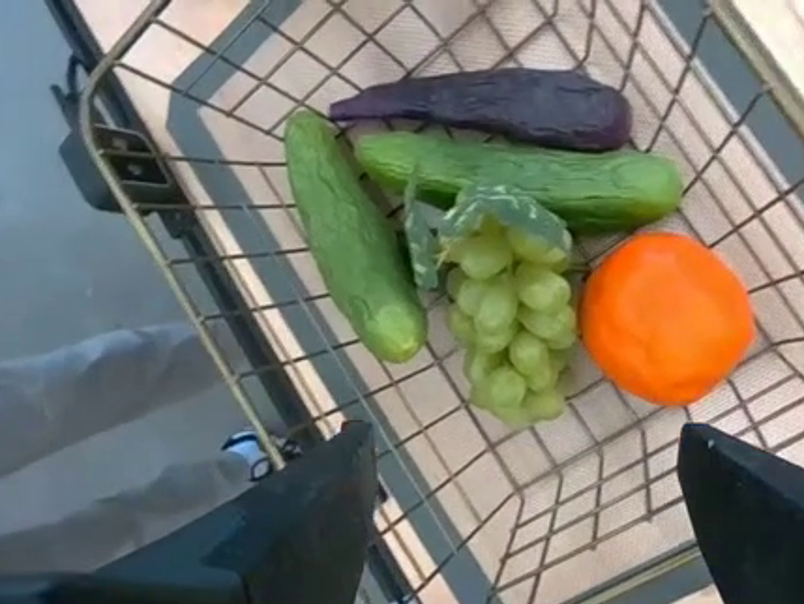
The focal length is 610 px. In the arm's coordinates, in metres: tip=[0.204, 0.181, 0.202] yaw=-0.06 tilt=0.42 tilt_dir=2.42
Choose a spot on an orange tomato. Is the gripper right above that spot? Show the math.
Orange tomato: at (666, 321)
Going straight down, the gripper lands at: (629, 352)
Gap right in the image ≈ 0.014 m
Gap up in the image ≈ 0.013 m
Image right, in the arm's axes = (cos(yaw), sin(yaw)) = (cos(-0.06), sin(-0.06)) = (0.998, -0.060)
Image up, in the arm's axes = (-sin(yaw), cos(yaw)) = (0.060, 0.998)
Move = gap right · image right + gap up · image up = 0.014 · (0.998, -0.060) + 0.013 · (0.060, 0.998) = (0.015, 0.012) m
Target = tip + move = (0.204, 0.181) + (0.015, 0.012) = (0.219, 0.193) m
Length of the move = √(0.015² + 0.012²) = 0.019 m
Lined up (within 0.02 m)? 0.019 < 0.02, so yes
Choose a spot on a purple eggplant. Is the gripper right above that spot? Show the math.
Purple eggplant: at (484, 107)
Going straight down, the gripper lands at: (629, 352)
Gap right in the image ≈ -0.074 m
Gap up in the image ≈ 0.113 m
Image right, in the arm's axes = (cos(yaw), sin(yaw)) = (cos(-0.06), sin(-0.06)) = (0.998, -0.060)
Image up, in the arm's axes = (-sin(yaw), cos(yaw)) = (0.060, 0.998)
Move = gap right · image right + gap up · image up = -0.074 · (0.998, -0.060) + 0.113 · (0.060, 0.998) = (-0.067, 0.117) m
Target = tip + move = (0.204, 0.181) + (-0.067, 0.117) = (0.137, 0.298) m
Length of the move = √((-0.067)² + 0.117²) = 0.135 m
Lined up (within 0.02 m)? 0.135 ≥ 0.02, so no
